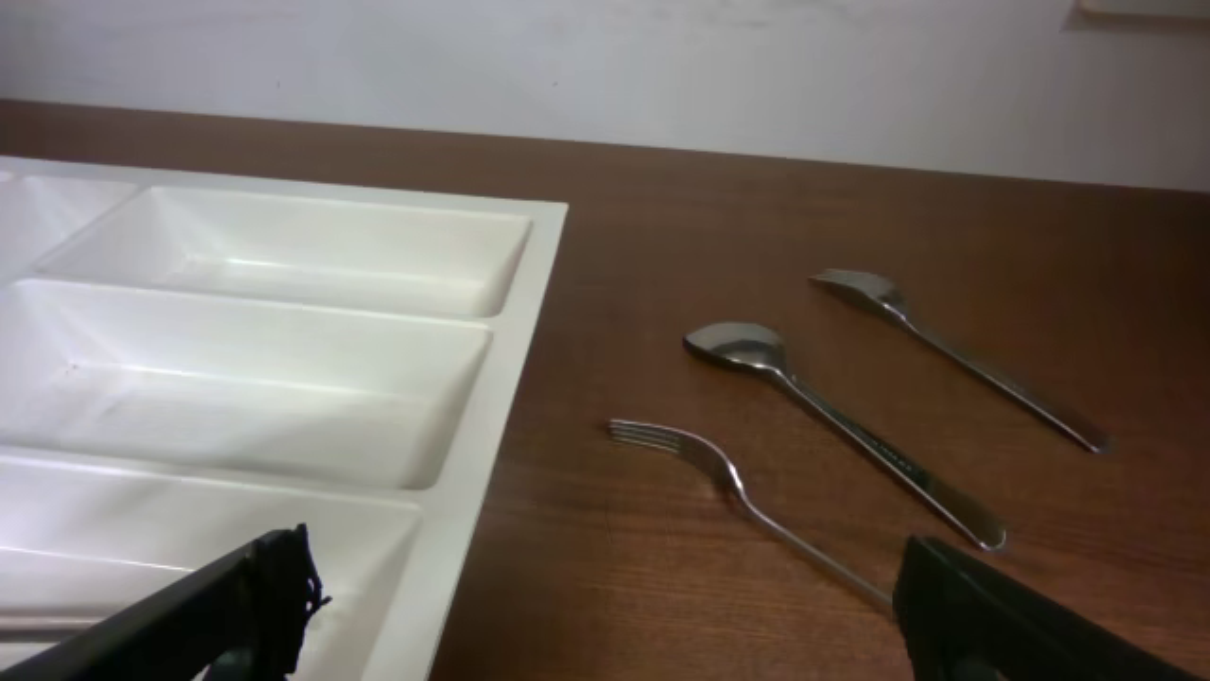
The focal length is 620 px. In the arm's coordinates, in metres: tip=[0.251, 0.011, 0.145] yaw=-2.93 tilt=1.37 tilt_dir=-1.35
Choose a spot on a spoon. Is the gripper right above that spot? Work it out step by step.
Spoon: at (742, 347)
Going straight down, the gripper lands: below the image
Error right in the image ≈ 0.077 m
Error up in the image ≈ 0.226 m
Image right, in the arm's axes = (cos(yaw), sin(yaw)) = (cos(-2.93), sin(-2.93)) = (-0.978, -0.210)
Image up, in the arm's axes = (-sin(yaw), cos(yaw)) = (0.210, -0.978)
Move = error right · image right + error up · image up = 0.077 · (-0.978, -0.210) + 0.226 · (0.210, -0.978) = (-0.028, -0.237) m
New position = tip + move = (0.251, 0.011) + (-0.028, -0.237) = (0.223, -0.226) m
Distance to move = √((-0.028)² + (-0.237)²) = 0.239 m
Lined up (within 0.02 m)? 0.239 ≥ 0.02, so no
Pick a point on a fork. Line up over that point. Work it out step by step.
Fork: at (863, 290)
Going straight down, the gripper lands: below the image
Error right in the image ≈ 0.167 m
Error up in the image ≈ 0.286 m
Image right, in the arm's axes = (cos(yaw), sin(yaw)) = (cos(-2.93), sin(-2.93)) = (-0.978, -0.210)
Image up, in the arm's axes = (-sin(yaw), cos(yaw)) = (0.210, -0.978)
Move = error right · image right + error up · image up = 0.167 · (-0.978, -0.210) + 0.286 · (0.210, -0.978) = (-0.103, -0.315) m
New position = tip + move = (0.251, 0.011) + (-0.103, -0.315) = (0.148, -0.304) m
Distance to move = √((-0.103)² + (-0.315)²) = 0.331 m
Lined up before moving (within 0.02 m)? 0.331 ≥ 0.02, so no
